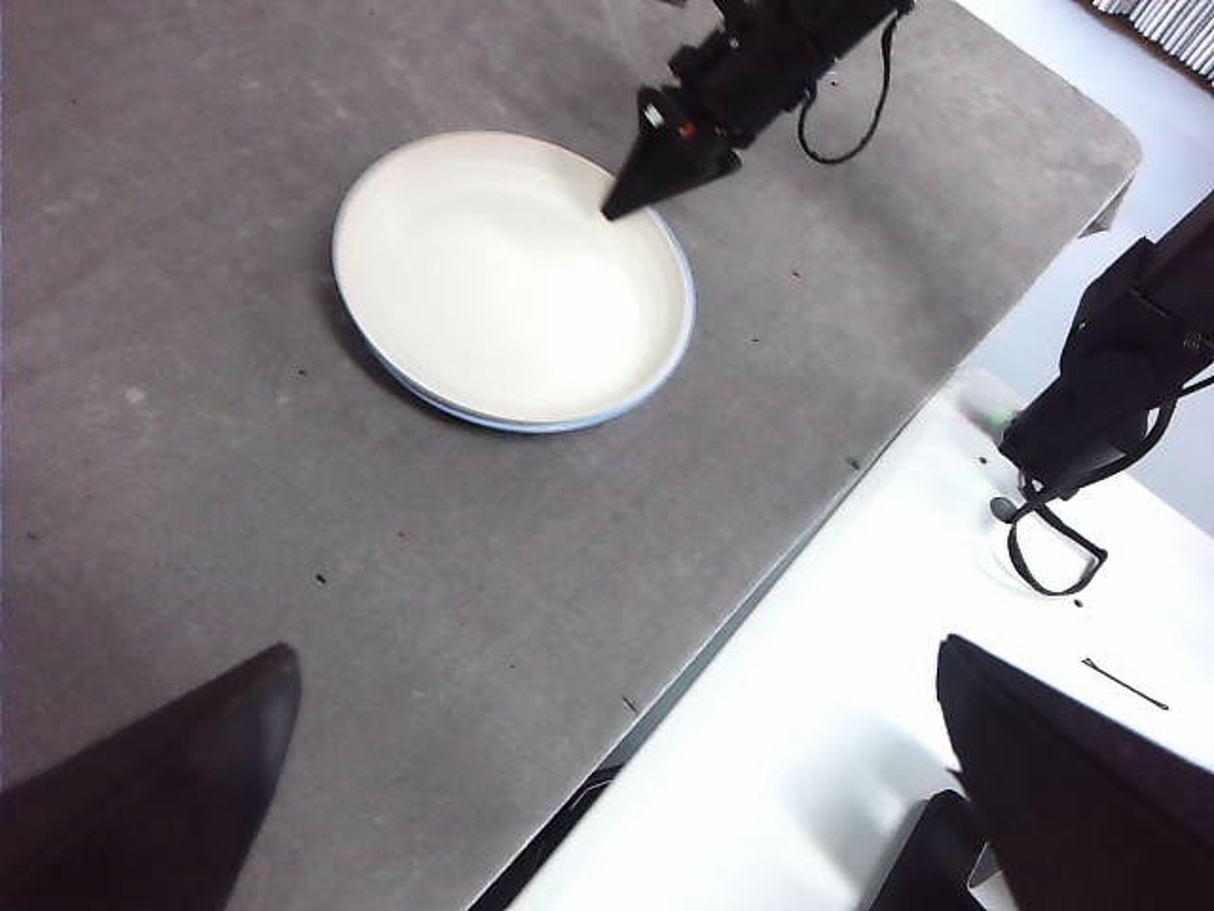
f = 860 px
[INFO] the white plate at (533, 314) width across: 22 cm
